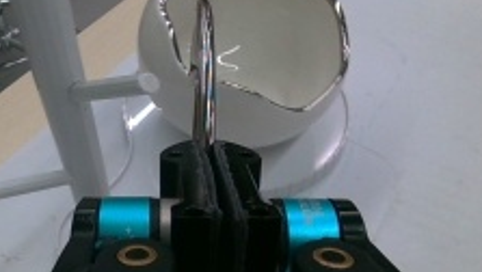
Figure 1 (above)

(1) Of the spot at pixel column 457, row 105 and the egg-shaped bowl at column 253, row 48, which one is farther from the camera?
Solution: The spot at pixel column 457, row 105
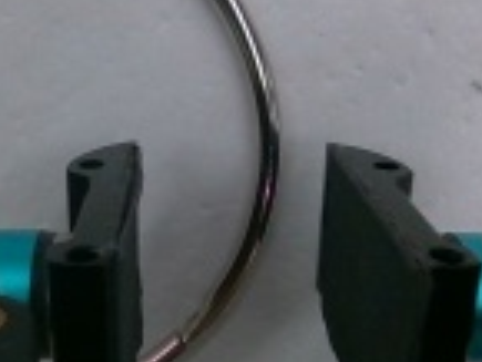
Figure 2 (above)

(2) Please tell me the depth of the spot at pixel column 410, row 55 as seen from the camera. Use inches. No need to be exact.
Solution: Approximately 4 inches
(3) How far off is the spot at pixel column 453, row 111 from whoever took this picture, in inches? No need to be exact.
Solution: Approximately 4 inches
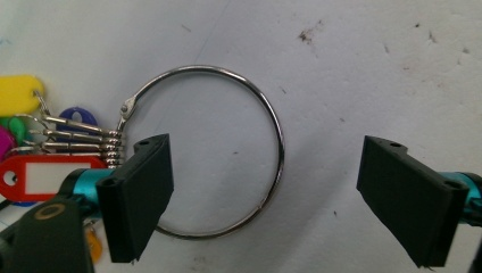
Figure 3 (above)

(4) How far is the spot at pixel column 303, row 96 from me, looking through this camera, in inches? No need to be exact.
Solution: Approximately 5 inches
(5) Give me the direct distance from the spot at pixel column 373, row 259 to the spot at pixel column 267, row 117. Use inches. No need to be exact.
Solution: Approximately 4 inches
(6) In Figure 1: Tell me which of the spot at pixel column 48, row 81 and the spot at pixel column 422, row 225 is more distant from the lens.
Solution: The spot at pixel column 422, row 225
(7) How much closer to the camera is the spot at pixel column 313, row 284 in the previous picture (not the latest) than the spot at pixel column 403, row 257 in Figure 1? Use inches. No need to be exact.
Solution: 7 inches
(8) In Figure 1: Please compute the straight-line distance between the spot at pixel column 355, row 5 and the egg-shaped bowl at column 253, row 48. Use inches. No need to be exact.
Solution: Approximately 7 inches
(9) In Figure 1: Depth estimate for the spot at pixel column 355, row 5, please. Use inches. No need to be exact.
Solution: Approximately 19 inches
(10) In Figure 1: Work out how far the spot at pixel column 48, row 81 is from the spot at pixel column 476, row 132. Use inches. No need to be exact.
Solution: Approximately 13 inches
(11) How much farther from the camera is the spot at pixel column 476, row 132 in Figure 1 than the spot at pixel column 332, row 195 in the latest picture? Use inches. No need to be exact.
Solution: 10 inches
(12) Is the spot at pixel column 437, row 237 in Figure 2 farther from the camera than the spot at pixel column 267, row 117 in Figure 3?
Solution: No
